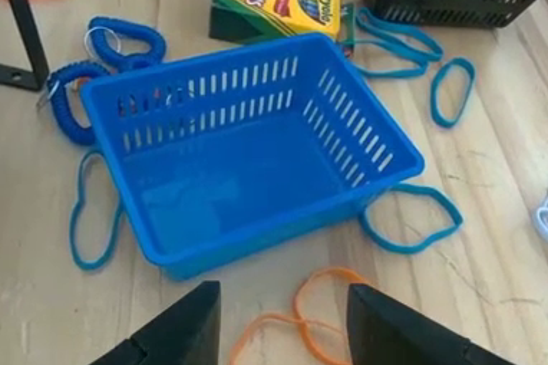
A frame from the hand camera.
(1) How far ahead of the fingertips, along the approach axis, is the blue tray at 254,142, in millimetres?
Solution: 209mm
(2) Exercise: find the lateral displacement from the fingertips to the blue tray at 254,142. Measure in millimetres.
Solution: left 7mm
